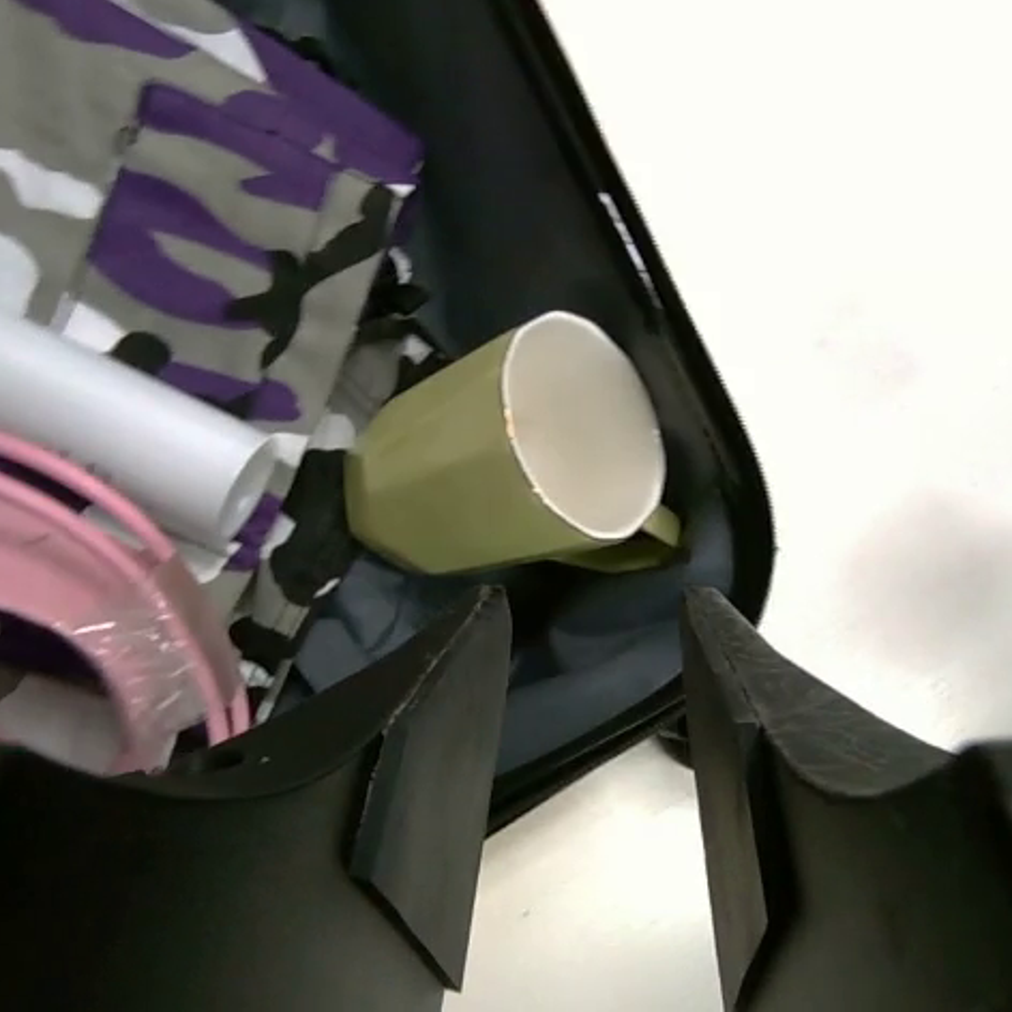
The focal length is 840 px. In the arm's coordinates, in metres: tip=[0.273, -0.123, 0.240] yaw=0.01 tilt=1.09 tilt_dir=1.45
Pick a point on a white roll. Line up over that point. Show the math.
White roll: at (103, 410)
Where the gripper would land: (483, 643)
Offset right in the picture ≈ -0.134 m
Offset up in the picture ≈ 0.073 m
Picture right, in the arm's axes = (cos(yaw), sin(yaw)) = (cos(0.01), sin(0.01)) = (1.000, 0.010)
Picture up, in the arm's axes = (-sin(yaw), cos(yaw)) = (-0.010, 1.000)
Move = offset right × picture right + offset up × picture up = -0.134 × (1.000, 0.010) + 0.073 × (-0.010, 1.000) = (-0.135, 0.072) m
Target = tip + move = (0.273, -0.123) + (-0.135, 0.072) = (0.138, -0.051) m
Distance to move = √((-0.135)² + 0.072²) = 0.153 m
Lined up already (within 0.02 m)? 0.153 ≥ 0.02, so no
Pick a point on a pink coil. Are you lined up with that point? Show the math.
Pink coil: at (61, 605)
Where the gripper would land: (483, 643)
Offset right in the picture ≈ -0.118 m
Offset up in the picture ≈ 0.004 m
Picture right, in the arm's axes = (cos(yaw), sin(yaw)) = (cos(0.01), sin(0.01)) = (1.000, 0.010)
Picture up, in the arm's axes = (-sin(yaw), cos(yaw)) = (-0.010, 1.000)
Move = offset right × picture right + offset up × picture up = -0.118 × (1.000, 0.010) + 0.004 × (-0.010, 1.000) = (-0.118, 0.003) m
Target = tip + move = (0.273, -0.123) + (-0.118, 0.003) = (0.155, -0.120) m
Distance to move = √((-0.118)² + 0.003²) = 0.118 m
Lined up (within 0.02 m)? 0.118 ≥ 0.02, so no
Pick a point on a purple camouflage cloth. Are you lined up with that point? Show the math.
Purple camouflage cloth: at (168, 219)
Where the gripper would land: (483, 643)
Offset right in the picture ≈ -0.125 m
Offset up in the picture ≈ 0.150 m
Picture right, in the arm's axes = (cos(yaw), sin(yaw)) = (cos(0.01), sin(0.01)) = (1.000, 0.010)
Picture up, in the arm's axes = (-sin(yaw), cos(yaw)) = (-0.010, 1.000)
Move = offset right × picture right + offset up × picture up = -0.125 × (1.000, 0.010) + 0.150 × (-0.010, 1.000) = (-0.127, 0.149) m
Target = tip + move = (0.273, -0.123) + (-0.127, 0.149) = (0.146, 0.026) m
Distance to move = √((-0.127)² + 0.149²) = 0.196 m
Lined up (within 0.02 m)? 0.196 ≥ 0.02, so no
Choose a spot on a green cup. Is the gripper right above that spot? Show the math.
Green cup: at (511, 444)
Where the gripper would land: (483, 643)
Offset right in the picture ≈ -0.003 m
Offset up in the picture ≈ 0.058 m
Picture right, in the arm's axes = (cos(yaw), sin(yaw)) = (cos(0.01), sin(0.01)) = (1.000, 0.010)
Picture up, in the arm's axes = (-sin(yaw), cos(yaw)) = (-0.010, 1.000)
Move = offset right × picture right + offset up × picture up = -0.003 × (1.000, 0.010) + 0.058 × (-0.010, 1.000) = (-0.004, 0.058) m
Target = tip + move = (0.273, -0.123) + (-0.004, 0.058) = (0.269, -0.065) m
Distance to move = √((-0.004)² + 0.058²) = 0.058 m
Lined up (within 0.02 m)? 0.058 ≥ 0.02, so no
